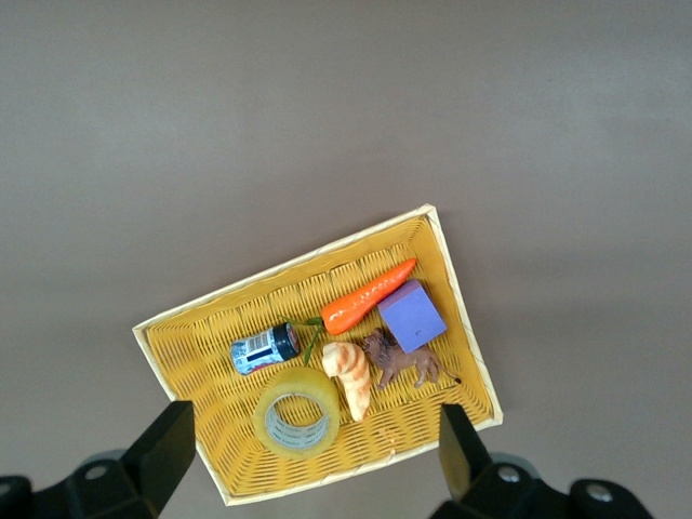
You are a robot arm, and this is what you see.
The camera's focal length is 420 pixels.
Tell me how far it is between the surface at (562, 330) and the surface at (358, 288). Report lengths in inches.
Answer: approx. 11.0 inches
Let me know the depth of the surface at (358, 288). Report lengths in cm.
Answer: approx. 54.9 centimeters
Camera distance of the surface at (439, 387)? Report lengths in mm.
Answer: approx. 571 millimeters
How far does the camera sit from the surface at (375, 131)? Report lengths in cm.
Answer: approx. 51.5 centimeters
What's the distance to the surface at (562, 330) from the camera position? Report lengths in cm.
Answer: approx. 55.7 centimeters
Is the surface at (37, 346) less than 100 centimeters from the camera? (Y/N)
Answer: Y
